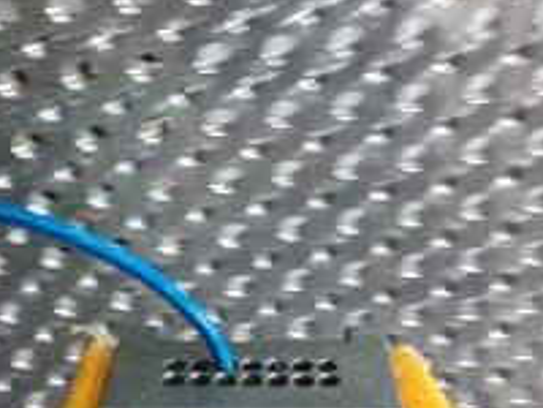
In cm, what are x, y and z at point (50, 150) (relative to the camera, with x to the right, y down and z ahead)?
(-7.0, -1.7, 25.7)

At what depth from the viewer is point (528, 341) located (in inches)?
11.65

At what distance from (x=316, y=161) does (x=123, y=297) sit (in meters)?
0.083

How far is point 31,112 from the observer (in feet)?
0.825

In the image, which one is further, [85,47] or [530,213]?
[530,213]

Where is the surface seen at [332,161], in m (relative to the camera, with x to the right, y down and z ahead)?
(0.019, -0.013, 0.262)

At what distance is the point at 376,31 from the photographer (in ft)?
0.805

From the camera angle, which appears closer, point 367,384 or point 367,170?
point 367,384

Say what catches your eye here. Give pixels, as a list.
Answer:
- dark grey connector block [248, 395]

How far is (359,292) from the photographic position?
0.283 m

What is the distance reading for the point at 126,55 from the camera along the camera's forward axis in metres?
0.245

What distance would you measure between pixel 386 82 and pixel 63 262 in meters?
0.122

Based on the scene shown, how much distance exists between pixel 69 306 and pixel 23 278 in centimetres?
1.9

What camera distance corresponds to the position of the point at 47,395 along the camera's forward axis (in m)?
0.300

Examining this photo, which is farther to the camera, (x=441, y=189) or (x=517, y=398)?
(x=517, y=398)

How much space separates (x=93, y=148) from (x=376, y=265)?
0.102 m

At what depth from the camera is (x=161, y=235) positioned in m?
0.271

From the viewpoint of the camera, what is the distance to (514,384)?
0.303 meters
